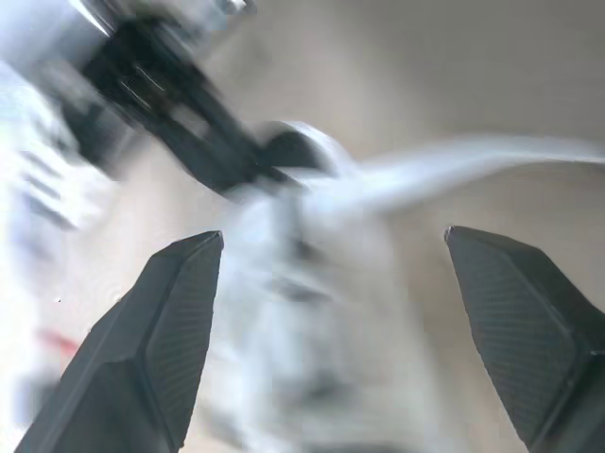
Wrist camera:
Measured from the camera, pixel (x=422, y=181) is 16cm away.
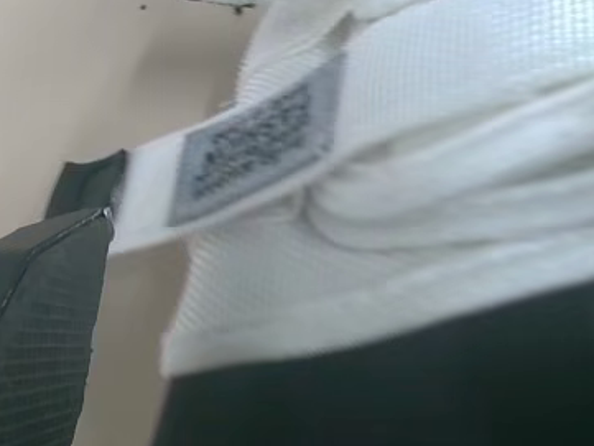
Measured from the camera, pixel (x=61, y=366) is 8cm away.
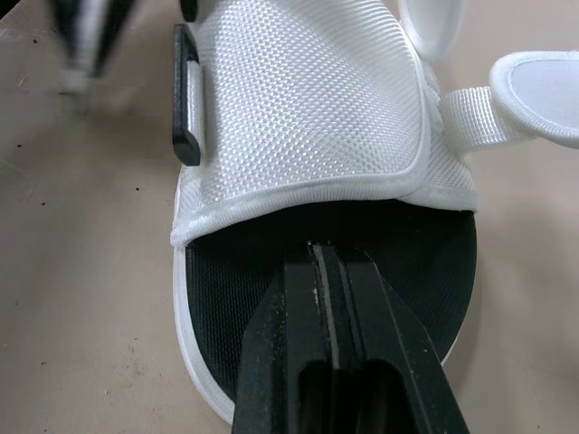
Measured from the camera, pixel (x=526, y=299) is 13cm away.
